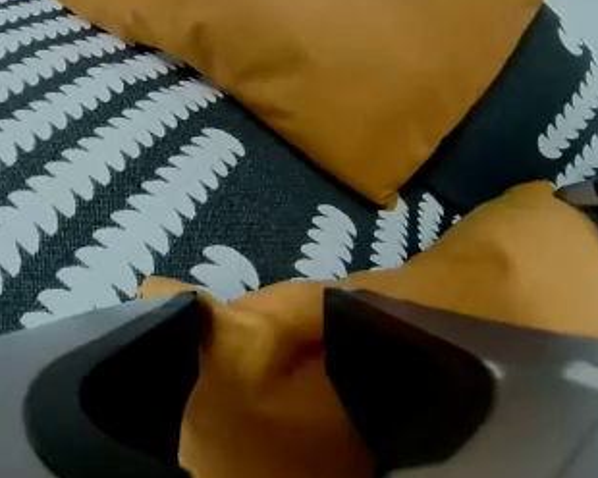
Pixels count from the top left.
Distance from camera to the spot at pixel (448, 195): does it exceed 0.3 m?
Yes.
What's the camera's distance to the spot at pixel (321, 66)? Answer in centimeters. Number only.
21.3
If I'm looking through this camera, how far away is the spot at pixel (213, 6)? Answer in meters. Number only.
0.196
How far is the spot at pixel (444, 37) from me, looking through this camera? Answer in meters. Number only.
0.183
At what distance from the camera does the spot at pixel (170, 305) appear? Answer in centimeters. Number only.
8.4
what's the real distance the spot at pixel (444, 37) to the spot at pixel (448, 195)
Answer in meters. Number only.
0.258
